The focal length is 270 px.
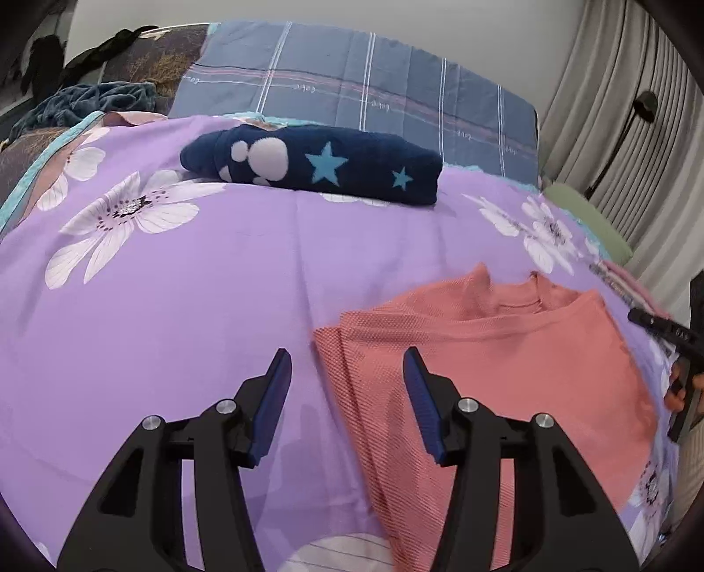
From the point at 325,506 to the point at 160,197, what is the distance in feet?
1.133

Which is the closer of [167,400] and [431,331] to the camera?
[167,400]

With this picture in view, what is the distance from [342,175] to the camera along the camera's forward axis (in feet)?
1.053

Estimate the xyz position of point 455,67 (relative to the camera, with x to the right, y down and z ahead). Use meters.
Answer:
(0.441, -0.903, 0.787)

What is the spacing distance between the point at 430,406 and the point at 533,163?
52.98 inches

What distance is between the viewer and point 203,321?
153mm

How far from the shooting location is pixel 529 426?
0.065m

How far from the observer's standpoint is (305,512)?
0.093 m

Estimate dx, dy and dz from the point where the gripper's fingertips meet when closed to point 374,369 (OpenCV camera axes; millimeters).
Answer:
(14, 12, 17)

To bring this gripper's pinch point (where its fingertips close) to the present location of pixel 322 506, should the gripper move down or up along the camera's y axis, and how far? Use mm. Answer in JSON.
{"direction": "down", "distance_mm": 71}

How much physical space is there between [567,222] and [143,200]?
3.554 ft

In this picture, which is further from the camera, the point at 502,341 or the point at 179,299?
the point at 502,341

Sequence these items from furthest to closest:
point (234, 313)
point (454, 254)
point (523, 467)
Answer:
1. point (454, 254)
2. point (234, 313)
3. point (523, 467)

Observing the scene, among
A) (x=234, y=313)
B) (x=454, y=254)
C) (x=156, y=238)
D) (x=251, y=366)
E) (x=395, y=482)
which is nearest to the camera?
(x=395, y=482)

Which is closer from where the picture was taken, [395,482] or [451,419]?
[451,419]

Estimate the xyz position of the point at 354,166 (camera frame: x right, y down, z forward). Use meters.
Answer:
(0.007, -0.148, 0.313)

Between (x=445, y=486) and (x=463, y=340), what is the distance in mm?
109

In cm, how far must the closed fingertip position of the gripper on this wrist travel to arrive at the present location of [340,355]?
2.2

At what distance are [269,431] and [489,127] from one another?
1235 millimetres

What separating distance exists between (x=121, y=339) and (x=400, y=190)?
323mm

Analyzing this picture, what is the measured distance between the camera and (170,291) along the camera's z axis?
16.2 cm

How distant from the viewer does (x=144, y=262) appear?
6.86 inches

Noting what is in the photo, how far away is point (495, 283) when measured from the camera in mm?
249

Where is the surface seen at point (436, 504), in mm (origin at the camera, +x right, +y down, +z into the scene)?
(43, 108, 96)

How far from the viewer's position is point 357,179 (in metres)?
0.320

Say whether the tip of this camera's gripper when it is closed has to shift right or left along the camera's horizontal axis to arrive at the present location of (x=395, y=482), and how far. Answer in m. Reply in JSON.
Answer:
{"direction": "right", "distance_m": 0.023}

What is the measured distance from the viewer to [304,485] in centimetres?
10.2
